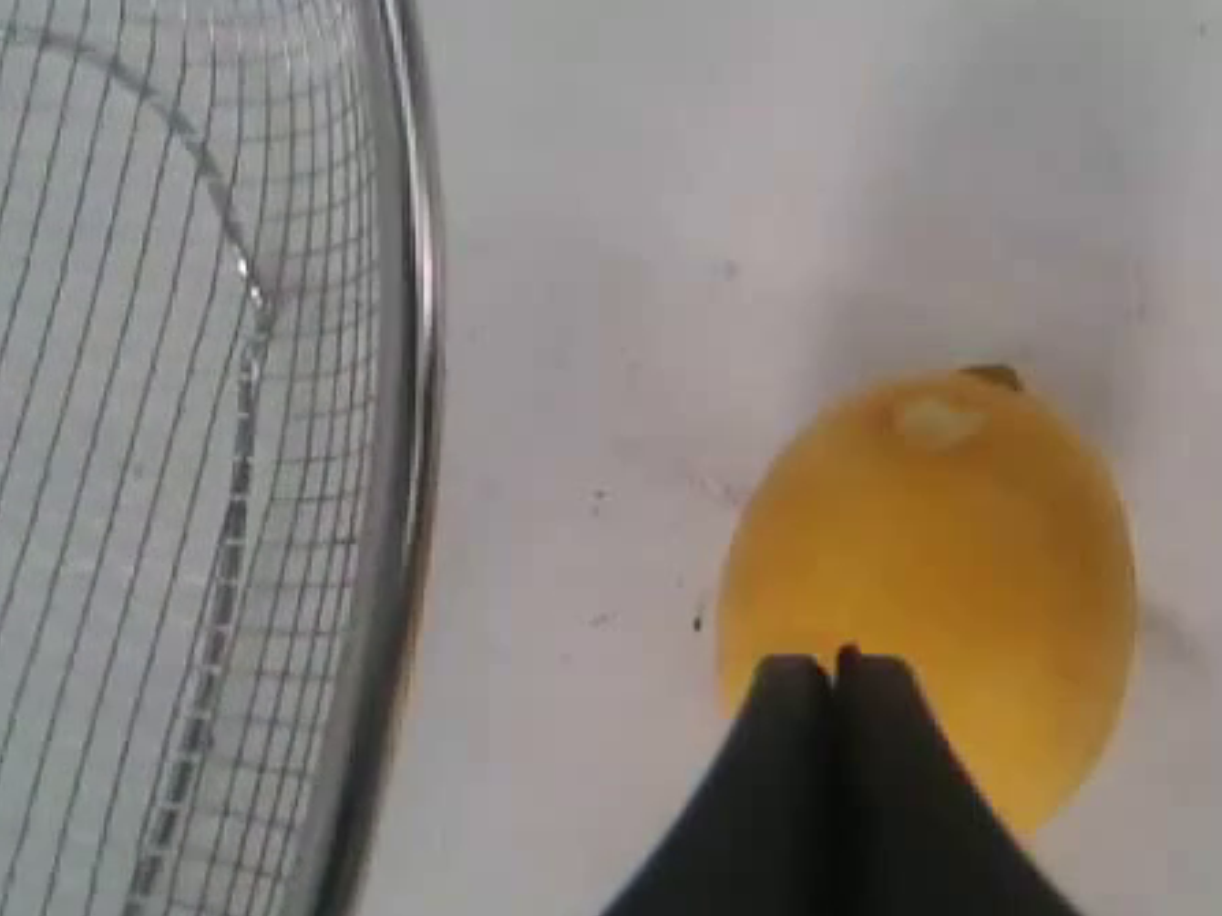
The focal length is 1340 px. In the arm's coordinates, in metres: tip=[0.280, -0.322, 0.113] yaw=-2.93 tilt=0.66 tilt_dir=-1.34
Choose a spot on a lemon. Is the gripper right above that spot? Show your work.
Lemon: at (939, 553)
Where the gripper would land: (831, 782)
Error right in the image ≈ 0.013 m
Error up in the image ≈ 0.025 m
Image right, in the arm's axes = (cos(yaw), sin(yaw)) = (cos(-2.93), sin(-2.93)) = (-0.978, -0.210)
Image up, in the arm's axes = (-sin(yaw), cos(yaw)) = (0.210, -0.978)
Move = error right · image right + error up · image up = 0.013 · (-0.978, -0.210) + 0.025 · (0.210, -0.978) = (-0.007, -0.027) m
New position = tip + move = (0.280, -0.322) + (-0.007, -0.027) = (0.273, -0.349) m
Length of the move = √((-0.007)² + (-0.027)²) = 0.028 m
Lined up (within 0.02 m)? 0.028 ≥ 0.02, so no
